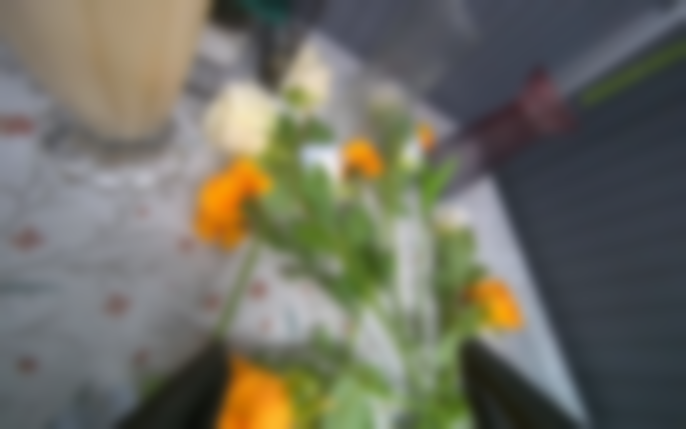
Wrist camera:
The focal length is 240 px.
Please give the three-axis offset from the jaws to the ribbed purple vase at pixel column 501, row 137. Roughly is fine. 23 centimetres right; 2 centimetres up; 30 centimetres forward
